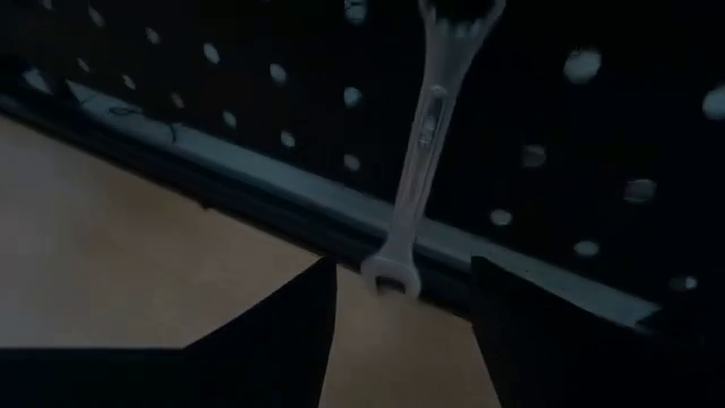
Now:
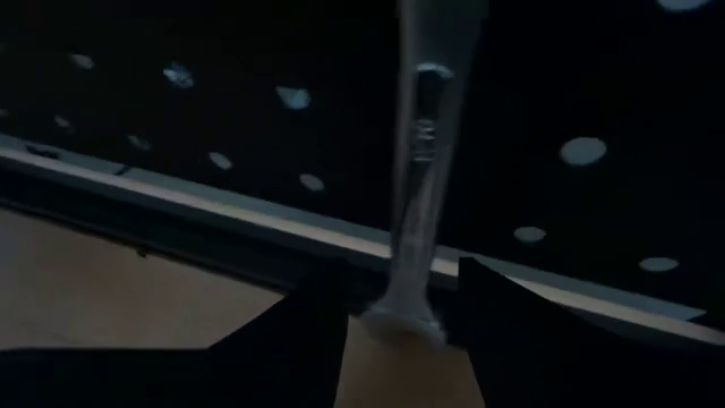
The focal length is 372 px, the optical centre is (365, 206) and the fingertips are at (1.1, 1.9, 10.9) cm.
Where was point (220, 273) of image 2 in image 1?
[260, 228]
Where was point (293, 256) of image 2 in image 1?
[321, 221]
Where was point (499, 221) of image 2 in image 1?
[474, 204]
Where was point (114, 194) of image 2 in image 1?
[191, 158]
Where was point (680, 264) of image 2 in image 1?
[600, 250]
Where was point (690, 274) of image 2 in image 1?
[607, 259]
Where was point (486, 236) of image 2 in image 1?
[464, 215]
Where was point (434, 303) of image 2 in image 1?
[416, 261]
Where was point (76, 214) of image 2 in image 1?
[157, 168]
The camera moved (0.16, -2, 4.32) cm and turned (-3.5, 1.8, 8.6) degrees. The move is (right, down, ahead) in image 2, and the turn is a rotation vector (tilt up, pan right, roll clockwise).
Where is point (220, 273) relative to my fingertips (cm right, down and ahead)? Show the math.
In image 1: (260, 228)
Lens distortion: small
With the camera's turn undone = (260, 228) rotated by (3.5, -1.8, -8.6) degrees = (250, 222)
Parallax in y = 222 - 273 = -51 px
Pixels from centre = 222 - 206 = 16 px
Depth = (focal length · move down - pixels from centre · move ahead) / parallax = (372 · (-2) - 16 · 4.32) / (-51) = (-744 - 69.12) / (-51) = -813.12 / (-51) = 15.9 cm
Right of the camera = (x - centre x) · depth / focal length = (220 - 365) · 15.9 / 372 = -6.2 cm
Down from the camera = (y - centre y) · depth / focal length = (273 - 206) · 15.9 / 372 = 2.9 cm
From the fingertips = (right, down, depth) - fingertips = (-6.2, 2.9, 15.9) - (1.1, 1.9, 10.9) = (-7.3, 1.0, 5.0) cm
Would the fingertips close on that exact spot? no
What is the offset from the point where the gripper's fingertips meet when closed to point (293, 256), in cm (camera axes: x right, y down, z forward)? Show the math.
In image 1: (321, 221)
Lens distortion: small
With the camera's turn undone = (321, 221) rotated by (3.5, -1.8, -8.6) degrees = (310, 206)
Parallax in y = 206 - 256 = -50 px
Pixels from centre = 206 - 206 = 0 px
Depth = (focal length · move down - pixels from centre · move ahead) / parallax = (372 · (-2) - 0 · 4.32) / (-50) = (-744 - 0) / (-50) = -744 / (-50) = 14.9 cm
Right of the camera = (x - centre x) · depth / focal length = (293 - 365) · 14.9 / 372 = -2.9 cm
Down from the camera = (y - centre y) · depth / focal length = (256 - 206) · 14.9 / 372 = 2.0 cm
From the fingertips = (right, down, depth) - fingertips = (-2.9, 2.0, 14.9) - (1.1, 1.9, 10.9) = (-4.0, 0.1, 4.0) cm
Would the fingertips close on that exact spot? no
